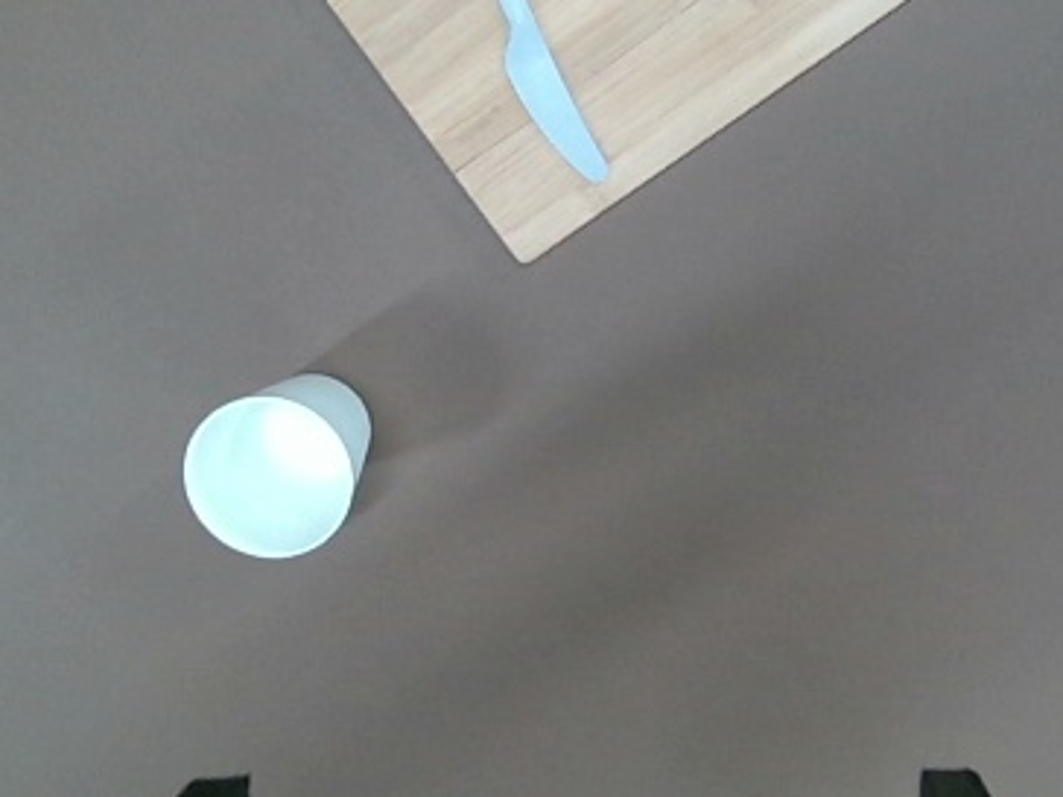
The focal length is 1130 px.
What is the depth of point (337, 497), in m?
0.510
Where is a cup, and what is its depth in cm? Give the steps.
Position in the image: (275, 459)
Edge pixels: (253, 396), (315, 547)
Size in pixels = sqrt((315 - 253)^2 + (547 - 396)^2) = 163 px
True size ≈ 7.5 cm
Depth = focal length * true size / size in pixels = 1130 * 7.5 / 163 = 52.0 cm
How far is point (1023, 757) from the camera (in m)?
0.638
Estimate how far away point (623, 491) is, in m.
0.594
